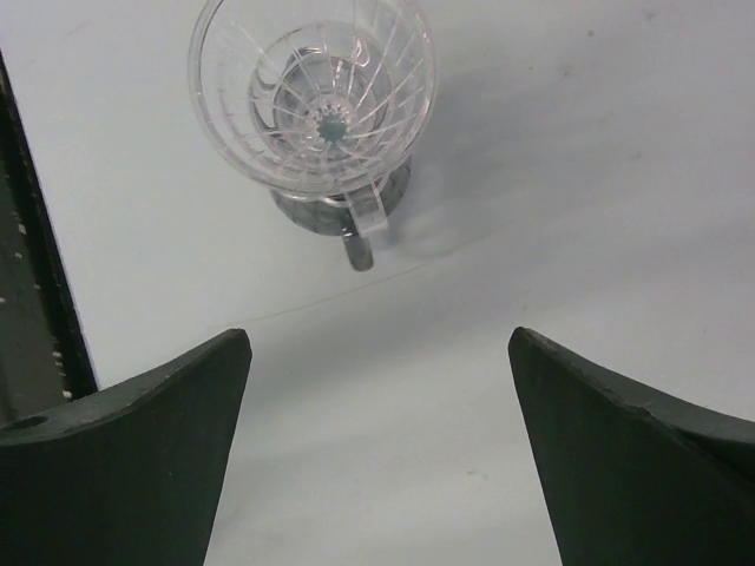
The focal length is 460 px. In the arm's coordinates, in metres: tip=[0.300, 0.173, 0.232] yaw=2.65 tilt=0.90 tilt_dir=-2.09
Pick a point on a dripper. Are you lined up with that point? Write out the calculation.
Dripper: at (313, 99)
Going straight down, the gripper lands at: (371, 309)
Offset right in the image ≈ -0.035 m
Offset up in the image ≈ 0.124 m
Image right, in the arm's axes = (cos(yaw), sin(yaw)) = (cos(2.65), sin(2.65)) = (-0.882, 0.472)
Image up, in the arm's axes = (-sin(yaw), cos(yaw)) = (-0.472, -0.882)
Move = offset right × image right + offset up × image up = -0.035 × (-0.882, 0.472) + 0.124 × (-0.472, -0.882) = (-0.028, -0.126) m
Goal = tip + move = (0.300, 0.173) + (-0.028, -0.126) = (0.272, 0.047) m
Length of the move = √((-0.028)² + (-0.126)²) = 0.129 m
Lined up (within 0.02 m)? 0.129 ≥ 0.02, so no
